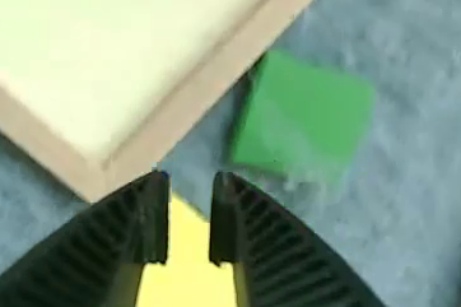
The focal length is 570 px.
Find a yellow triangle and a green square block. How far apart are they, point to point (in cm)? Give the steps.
Yellow triangle: at (185, 306), depth ~ 17.4 cm
Green square block: at (303, 121), depth ~ 16.8 cm
Offset in the image plane ~ 6.6 cm
Depth offset = 17.4 - 16.8 = 0.6 cm
Distance = sqrt(offset in the image plane**2 + depth offset**2) = sqrt(6.6**2 + 0.6**2) = 6.6 cm
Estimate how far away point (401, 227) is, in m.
0.185
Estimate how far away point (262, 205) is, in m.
0.113
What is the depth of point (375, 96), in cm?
18.0
